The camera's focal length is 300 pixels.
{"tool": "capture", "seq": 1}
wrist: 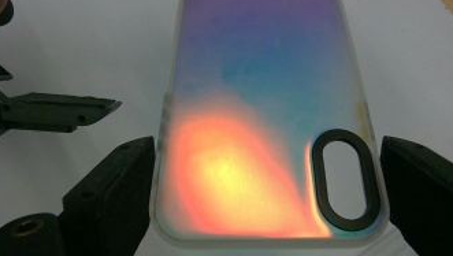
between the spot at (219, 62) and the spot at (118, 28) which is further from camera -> spot at (118, 28)
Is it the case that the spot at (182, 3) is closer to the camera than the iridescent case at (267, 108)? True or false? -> false
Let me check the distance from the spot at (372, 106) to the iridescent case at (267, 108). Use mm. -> 234
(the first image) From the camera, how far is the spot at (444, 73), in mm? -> 296
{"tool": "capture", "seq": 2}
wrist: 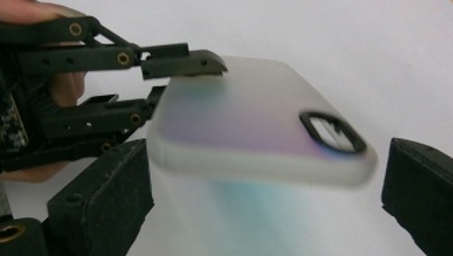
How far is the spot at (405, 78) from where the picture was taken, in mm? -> 293
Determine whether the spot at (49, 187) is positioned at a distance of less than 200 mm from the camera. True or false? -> false
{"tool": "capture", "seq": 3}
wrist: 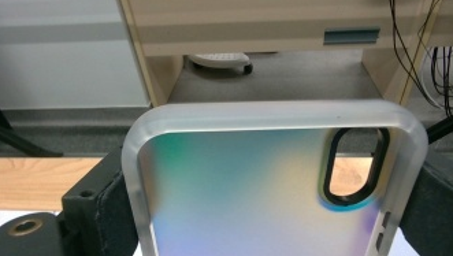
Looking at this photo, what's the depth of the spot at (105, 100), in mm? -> 1498
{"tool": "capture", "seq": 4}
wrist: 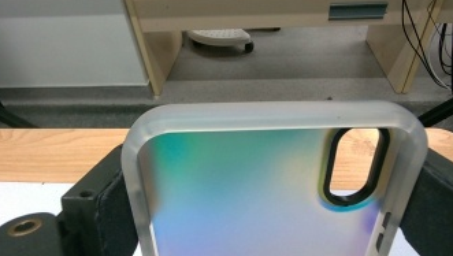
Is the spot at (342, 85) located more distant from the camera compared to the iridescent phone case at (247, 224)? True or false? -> true
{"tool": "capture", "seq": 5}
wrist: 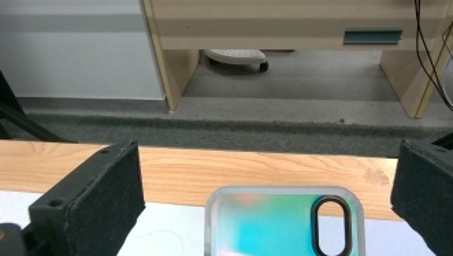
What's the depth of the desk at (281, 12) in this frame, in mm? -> 1161
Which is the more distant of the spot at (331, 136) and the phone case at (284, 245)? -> spot at (331, 136)
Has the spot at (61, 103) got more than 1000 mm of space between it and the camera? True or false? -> true
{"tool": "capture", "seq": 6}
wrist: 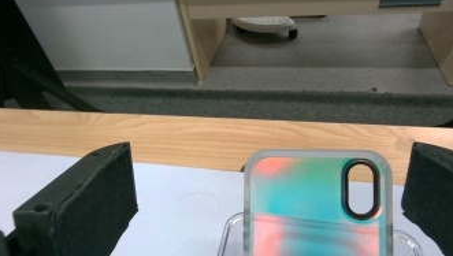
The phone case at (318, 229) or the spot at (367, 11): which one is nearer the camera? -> phone case at (318, 229)
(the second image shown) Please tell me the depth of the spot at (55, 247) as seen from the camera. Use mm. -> 68
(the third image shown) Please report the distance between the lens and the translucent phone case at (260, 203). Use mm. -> 77
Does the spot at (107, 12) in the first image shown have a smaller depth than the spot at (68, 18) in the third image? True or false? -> true
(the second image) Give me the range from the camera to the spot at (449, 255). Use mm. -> 66
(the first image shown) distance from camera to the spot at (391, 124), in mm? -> 280
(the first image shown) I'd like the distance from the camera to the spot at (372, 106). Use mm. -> 284
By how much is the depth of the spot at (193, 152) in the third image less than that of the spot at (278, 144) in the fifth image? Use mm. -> 1219
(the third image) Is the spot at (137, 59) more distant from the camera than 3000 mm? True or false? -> false
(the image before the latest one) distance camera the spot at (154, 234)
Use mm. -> 251
